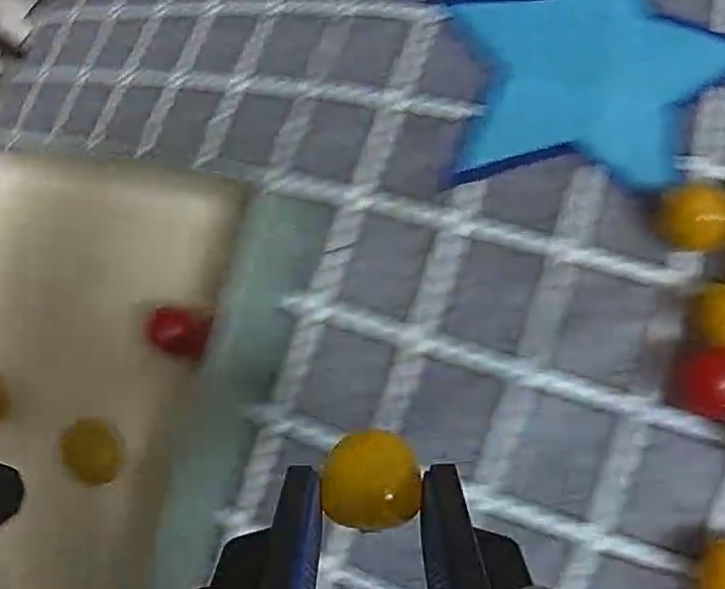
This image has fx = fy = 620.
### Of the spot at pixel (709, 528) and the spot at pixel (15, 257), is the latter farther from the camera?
yes

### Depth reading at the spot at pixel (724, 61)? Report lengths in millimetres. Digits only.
189

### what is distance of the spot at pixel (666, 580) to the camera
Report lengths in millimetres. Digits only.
162

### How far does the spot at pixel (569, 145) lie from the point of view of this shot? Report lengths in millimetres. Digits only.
205

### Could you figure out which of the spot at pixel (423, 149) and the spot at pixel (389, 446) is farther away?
spot at pixel (423, 149)

